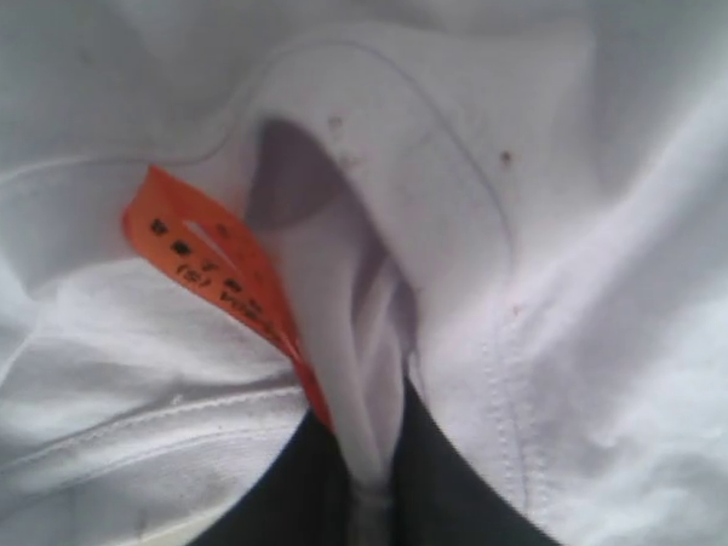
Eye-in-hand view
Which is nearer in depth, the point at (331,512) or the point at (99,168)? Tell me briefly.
The point at (331,512) is closer to the camera.

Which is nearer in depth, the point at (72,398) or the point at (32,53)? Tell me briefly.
The point at (32,53) is closer to the camera.

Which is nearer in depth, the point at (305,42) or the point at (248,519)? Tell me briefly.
The point at (248,519) is closer to the camera.

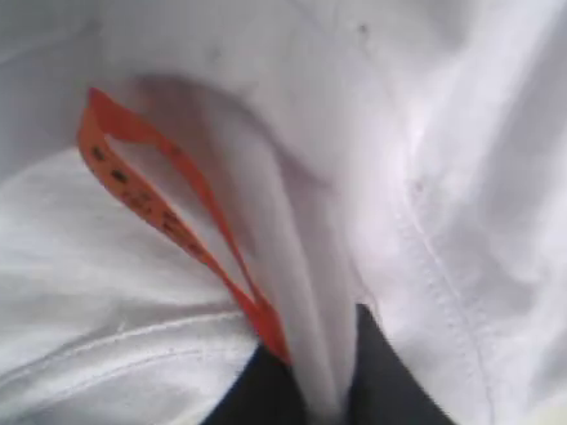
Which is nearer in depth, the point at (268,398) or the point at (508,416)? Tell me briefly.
The point at (268,398) is closer to the camera.

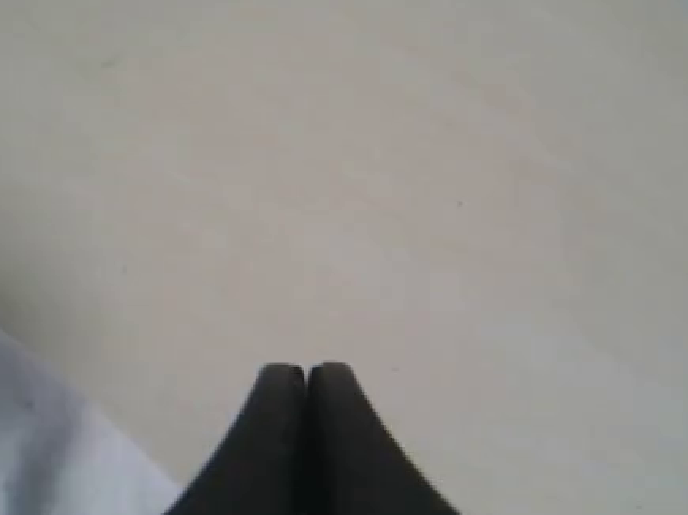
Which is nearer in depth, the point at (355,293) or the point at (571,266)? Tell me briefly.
The point at (355,293) is closer to the camera.

